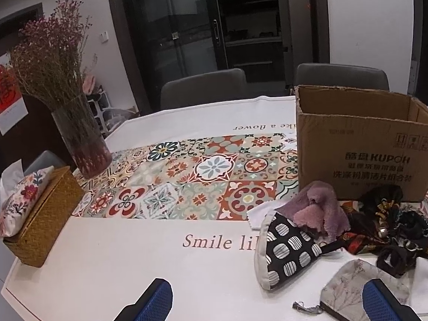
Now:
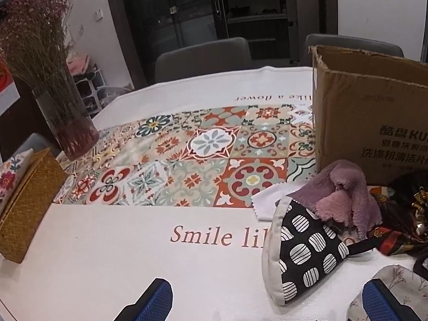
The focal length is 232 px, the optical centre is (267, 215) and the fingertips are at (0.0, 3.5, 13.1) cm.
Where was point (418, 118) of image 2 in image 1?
[377, 143]
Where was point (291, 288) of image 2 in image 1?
[274, 276]
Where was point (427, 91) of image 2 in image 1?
[382, 121]
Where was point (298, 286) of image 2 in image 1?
[280, 275]
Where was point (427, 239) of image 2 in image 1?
[388, 240]
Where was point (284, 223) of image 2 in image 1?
[269, 229]
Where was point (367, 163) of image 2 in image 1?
[338, 182]
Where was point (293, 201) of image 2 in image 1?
[277, 213]
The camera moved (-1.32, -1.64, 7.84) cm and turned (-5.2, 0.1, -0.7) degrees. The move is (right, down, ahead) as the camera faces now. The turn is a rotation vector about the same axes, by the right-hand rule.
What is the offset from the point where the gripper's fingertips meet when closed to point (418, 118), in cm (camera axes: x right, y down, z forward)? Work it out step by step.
Same point in image 1: (377, 143)
Lens distortion: too large to triangulate
Depth ≈ 20.0 cm
Right of the camera ≈ 16.8 cm
Down from the camera ≈ -10.8 cm
From the fingertips = (right, down, depth) - fingertips = (16.8, -10.8, 20.0) - (0.0, 3.5, 13.1) = (16.8, -14.3, 6.9) cm
Would closing now pinch that exact spot? no
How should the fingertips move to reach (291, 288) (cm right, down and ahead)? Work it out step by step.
Same point in image 1: (274, 276)
Lens distortion: small
Without the rotation = (274, 276) rotated by (5.2, -0.1, 0.7) degrees = (273, 254)
Shift in y = 254 - 288 = -34 px
Pixels from centre = 254 - 215 = 39 px
Depth = (focal length · move down - pixels from centre · move ahead) / shift = (232 · (-1.64) - 39 · 7.84) / (-34) = (-380.48 - 305.76) / (-34) = -686.24 / (-34) = 20.2 cm
Right of the camera ≈ 2.2 cm
Down from the camera ≈ 6.6 cm
From the fingertips = (right, down, depth) - fingertips = (2.2, 6.6, 20.2) - (0.0, 3.5, 13.1) = (2.2, 3.1, 7.1) cm
Would closing now pinch that exact spot? no
